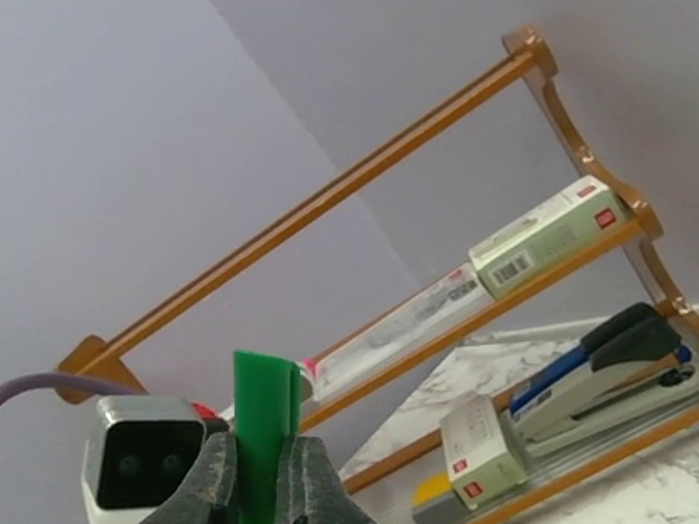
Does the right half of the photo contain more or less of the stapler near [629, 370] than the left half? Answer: more
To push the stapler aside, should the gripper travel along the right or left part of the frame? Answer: right
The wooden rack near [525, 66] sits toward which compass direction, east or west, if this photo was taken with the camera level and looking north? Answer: east
